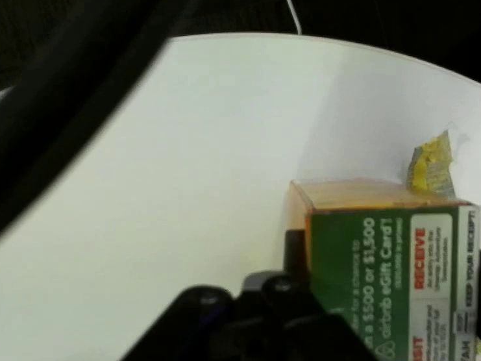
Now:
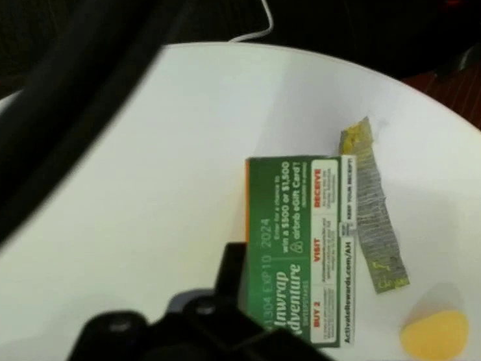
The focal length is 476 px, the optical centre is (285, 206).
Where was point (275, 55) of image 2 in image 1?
[323, 50]
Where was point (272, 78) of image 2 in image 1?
[322, 79]
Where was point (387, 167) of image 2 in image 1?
[468, 196]
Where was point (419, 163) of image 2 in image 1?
out of view
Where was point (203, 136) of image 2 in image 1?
[232, 152]
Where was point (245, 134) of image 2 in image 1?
[286, 150]
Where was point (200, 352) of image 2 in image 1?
on the gripper
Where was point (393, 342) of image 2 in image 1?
out of view
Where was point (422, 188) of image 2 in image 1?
out of view
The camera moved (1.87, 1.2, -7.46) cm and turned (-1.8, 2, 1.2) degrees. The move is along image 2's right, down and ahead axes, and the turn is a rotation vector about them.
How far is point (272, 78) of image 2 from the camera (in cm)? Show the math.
Same point in image 1: (322, 79)
Lens distortion: small
With the camera's turn undone = (322, 79) rotated by (1.8, -2, -1.2) degrees = (303, 63)
Shift in x = 303 - 272 = 31 px
Pixels from centre = 303 - 285 = 18 px
Depth = (focal length * move right - pixels from centre * move ahead) / shift = (476 * 1.87 - 18 * (-7.46)) / 31 = (890.12 - (-134.28)) / 31 = 1024.4 / 31 = 33.0 cm
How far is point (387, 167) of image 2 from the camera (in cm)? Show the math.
Same point in image 1: (468, 196)
Lens distortion: small
With the camera's turn undone = (468, 196) rotated by (1.8, -2, -1.2) degrees = (449, 178)
Shift in x = 449 - 387 = 62 px
Pixels from centre = 449 - 285 = 164 px
Depth = (focal length * move right - pixels from centre * move ahead) / shift = (476 * 1.87 - 164 * (-7.46)) / 62 = (890.12 - (-1223.44)) / 62 = 2113.56 / 62 = 34.1 cm
